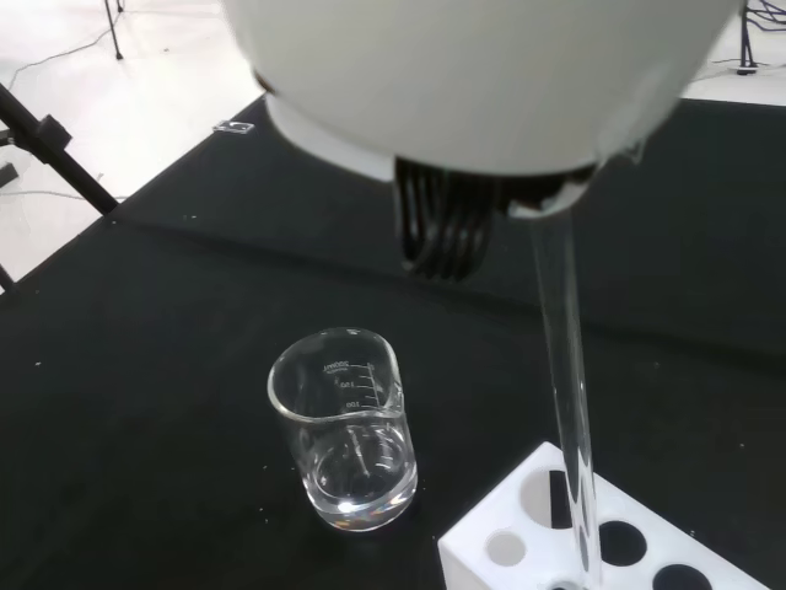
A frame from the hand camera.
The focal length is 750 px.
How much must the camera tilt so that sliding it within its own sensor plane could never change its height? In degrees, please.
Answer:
About 51°.
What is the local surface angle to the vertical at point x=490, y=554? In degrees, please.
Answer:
About 85°.
